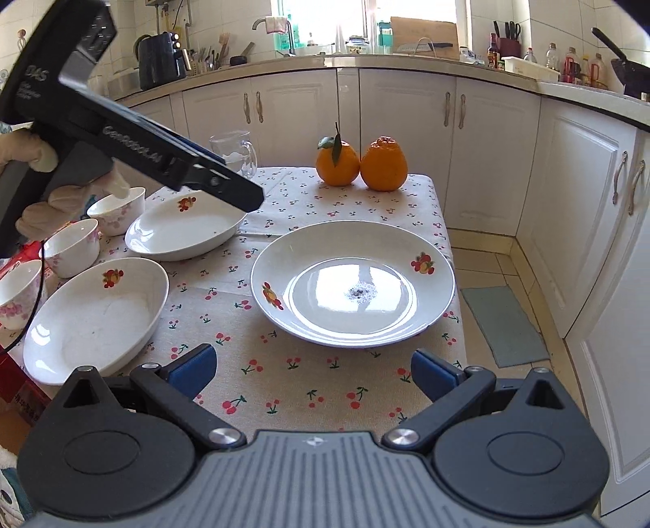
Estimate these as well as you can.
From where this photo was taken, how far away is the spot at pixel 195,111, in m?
About 1.21 m.
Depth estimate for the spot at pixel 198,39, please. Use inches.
About 52 in.
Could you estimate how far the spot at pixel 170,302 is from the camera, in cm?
About 29 cm.
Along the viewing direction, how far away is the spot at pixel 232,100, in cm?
About 115 cm.
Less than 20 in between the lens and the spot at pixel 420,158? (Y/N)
N.
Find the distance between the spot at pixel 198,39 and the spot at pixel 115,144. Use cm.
About 197 cm.
